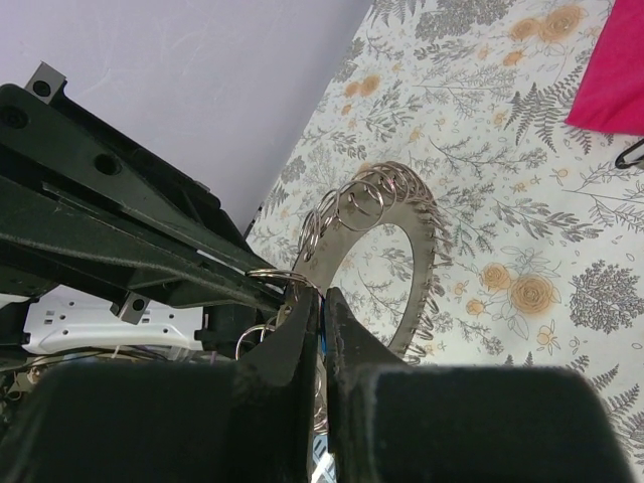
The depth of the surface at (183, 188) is 7 inches.
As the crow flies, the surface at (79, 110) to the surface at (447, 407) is 8 inches.
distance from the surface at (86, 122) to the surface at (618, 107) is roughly 17 inches
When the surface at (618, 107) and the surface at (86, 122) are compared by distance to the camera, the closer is the surface at (86, 122).
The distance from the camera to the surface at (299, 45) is 29 inches.
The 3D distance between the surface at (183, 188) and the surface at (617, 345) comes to 14 inches.
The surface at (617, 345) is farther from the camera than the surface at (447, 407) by 11 inches.
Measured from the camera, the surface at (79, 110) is 7 inches away.
